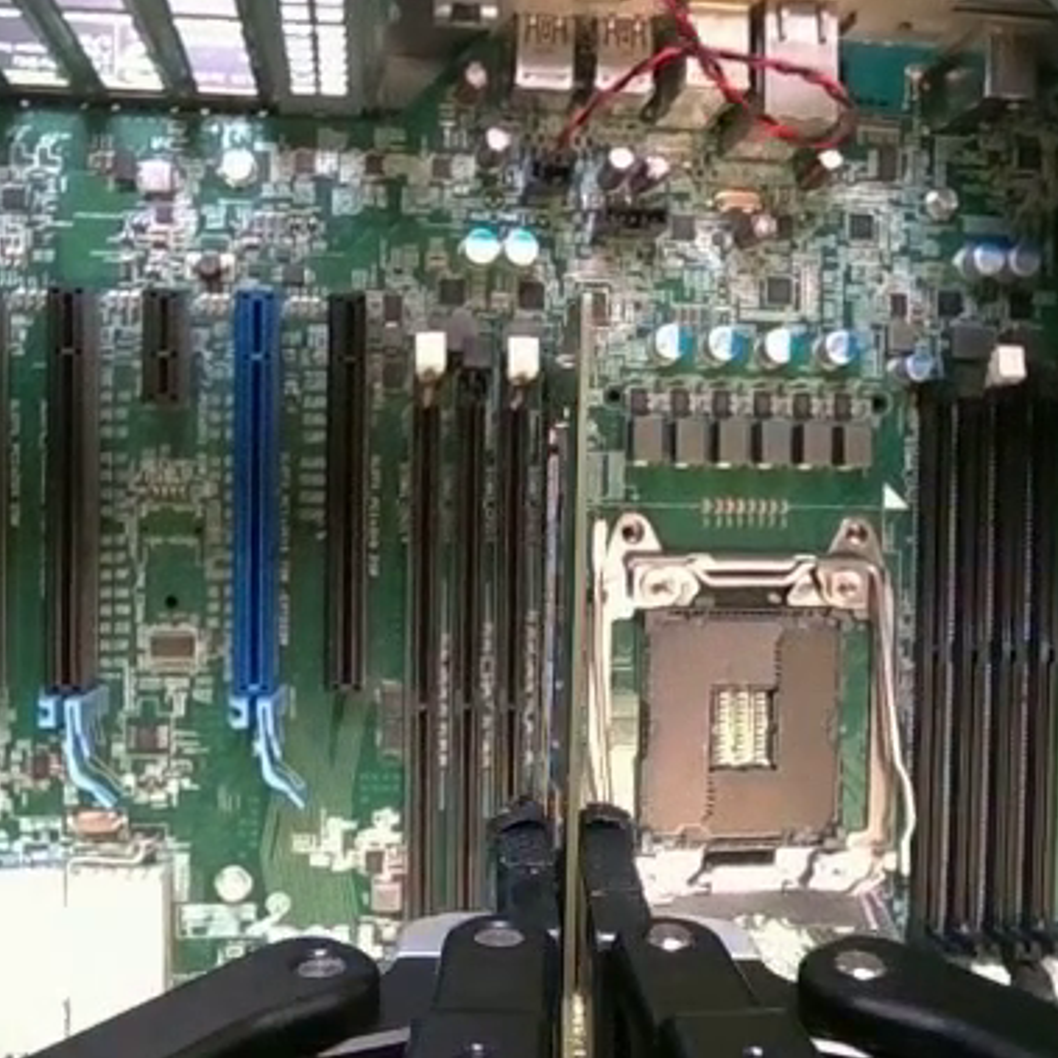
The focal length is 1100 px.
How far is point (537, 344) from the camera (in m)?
0.241
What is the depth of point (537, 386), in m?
0.256
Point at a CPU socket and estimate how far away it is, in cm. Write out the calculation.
Location: (752, 699)
Endpoints: (747, 848), (755, 555)
Size in the image = sqrt((755 - 747)^2 + (848 - 555)^2) = 293 px
Actual size: about 7.1 cm
Distance from the camera = focal length * actual size / size in the image = 1100 * 7.1 / 293 = 26.7 cm
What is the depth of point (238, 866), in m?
0.256
